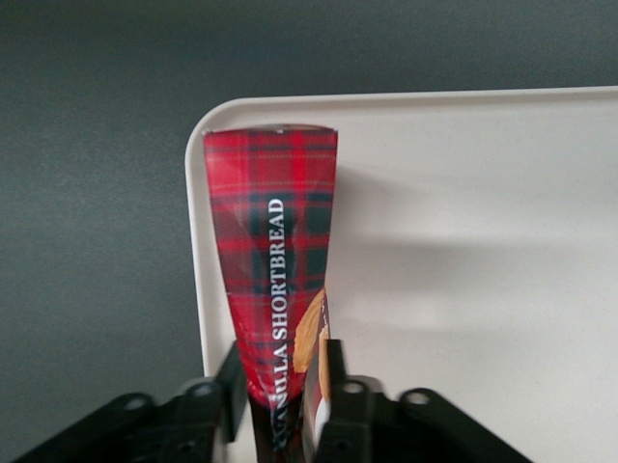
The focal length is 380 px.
**Estimate the real-world distance between the red cookie box at <272, 280> and point <578, 158>. (in cm)**
about 21 cm

**how far away is the red cookie box at <272, 280> from the camera in this shot
(in cm)**
about 11 cm

**How far away from the viewer does point <79, 74> sit? (in cm)**
about 20 cm

**Please tell me the depth of point <199, 396> as seen from the camera. (in cm)**
about 11 cm

**Compute the norm of the vector from point <296, 148> to point <168, 118>. (in cm)**
about 12 cm

**Which one is deeper in the image, point <587, 120> or point <260, 139>?**
point <587, 120>

